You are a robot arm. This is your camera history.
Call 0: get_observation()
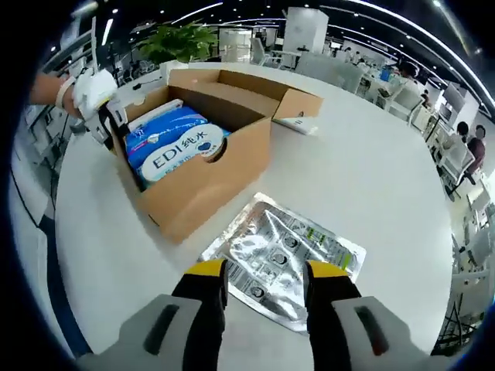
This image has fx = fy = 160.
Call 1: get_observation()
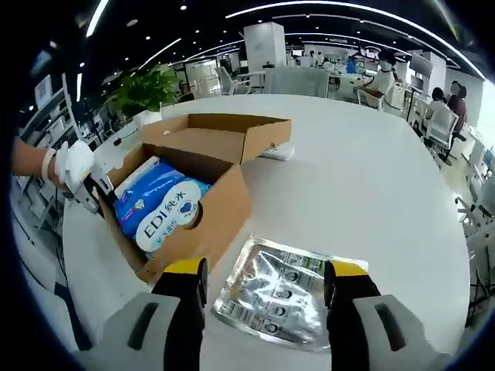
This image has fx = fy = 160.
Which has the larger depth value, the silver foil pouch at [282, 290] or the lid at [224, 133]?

The lid

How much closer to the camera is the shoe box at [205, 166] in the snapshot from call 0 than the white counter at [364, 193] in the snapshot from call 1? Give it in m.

0.103 metres

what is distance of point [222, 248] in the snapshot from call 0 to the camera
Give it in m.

Approximately 0.158 metres

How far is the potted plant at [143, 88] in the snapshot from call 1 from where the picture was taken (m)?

Approximately 0.478 metres

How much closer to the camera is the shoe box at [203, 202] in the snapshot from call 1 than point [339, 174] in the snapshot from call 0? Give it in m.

0.086 metres

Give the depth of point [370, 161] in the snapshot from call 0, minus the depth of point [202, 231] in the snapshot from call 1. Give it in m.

0.109 metres

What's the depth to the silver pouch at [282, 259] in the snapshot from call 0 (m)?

Approximately 0.153 metres

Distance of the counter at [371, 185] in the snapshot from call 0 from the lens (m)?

Approximately 0.223 metres

